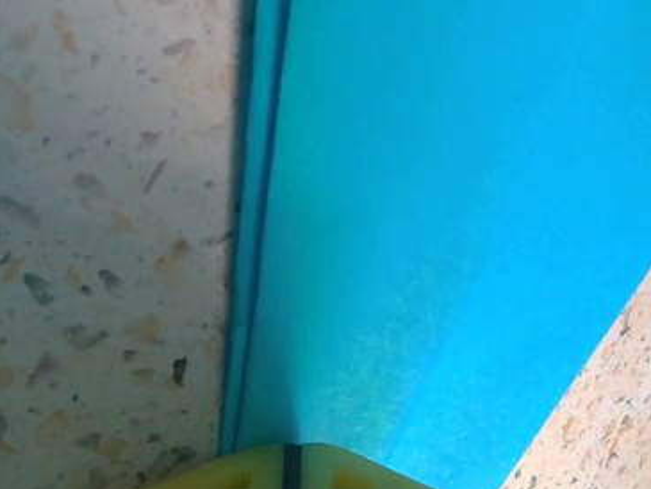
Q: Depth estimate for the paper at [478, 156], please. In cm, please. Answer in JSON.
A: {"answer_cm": 9.7}
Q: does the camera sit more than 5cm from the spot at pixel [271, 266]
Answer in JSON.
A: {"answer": true}
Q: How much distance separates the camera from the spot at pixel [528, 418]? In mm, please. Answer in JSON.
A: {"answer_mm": 132}
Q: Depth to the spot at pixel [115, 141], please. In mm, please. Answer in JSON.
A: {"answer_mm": 65}
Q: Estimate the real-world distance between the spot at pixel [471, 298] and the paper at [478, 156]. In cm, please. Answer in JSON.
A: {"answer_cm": 2.3}
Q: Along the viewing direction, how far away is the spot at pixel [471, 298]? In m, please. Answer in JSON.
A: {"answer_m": 0.107}
